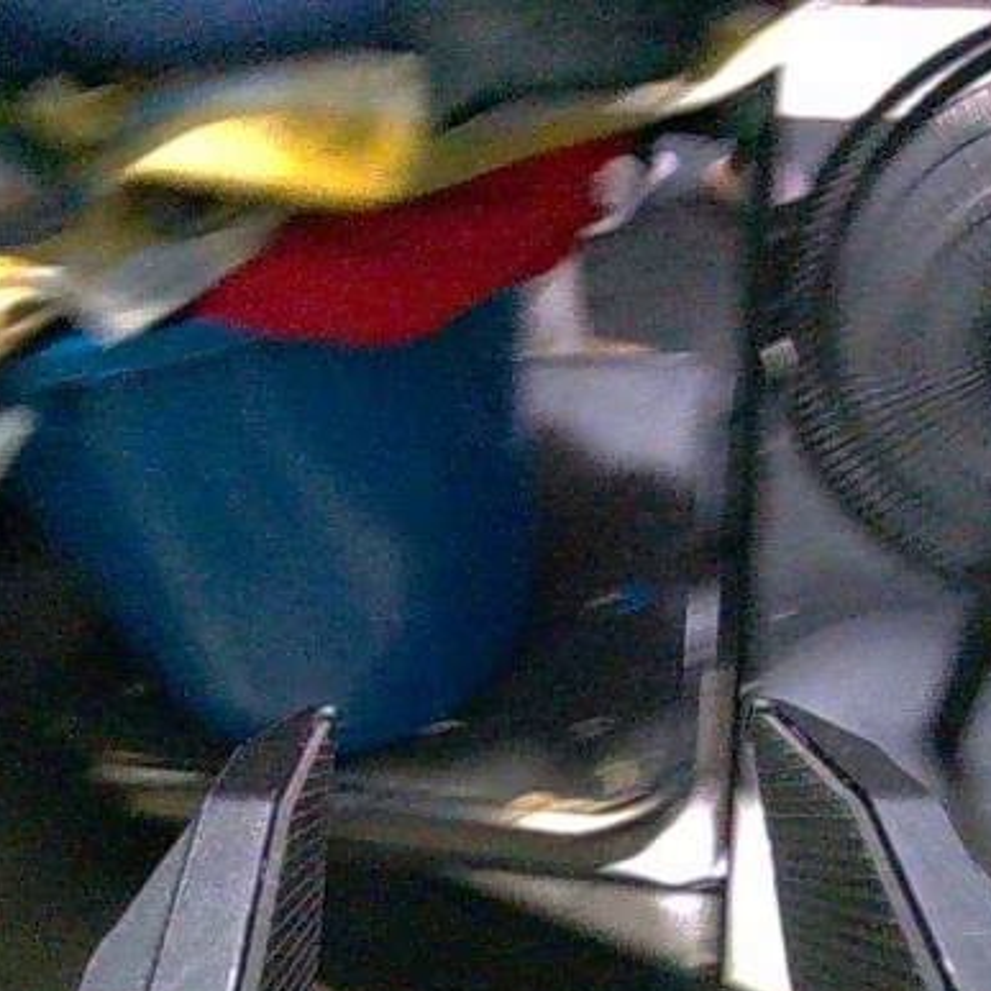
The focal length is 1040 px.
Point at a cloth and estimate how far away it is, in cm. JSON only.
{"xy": [359, 280], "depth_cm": 33.7}
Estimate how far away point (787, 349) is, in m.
0.61
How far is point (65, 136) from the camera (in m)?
0.32
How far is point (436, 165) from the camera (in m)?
0.30
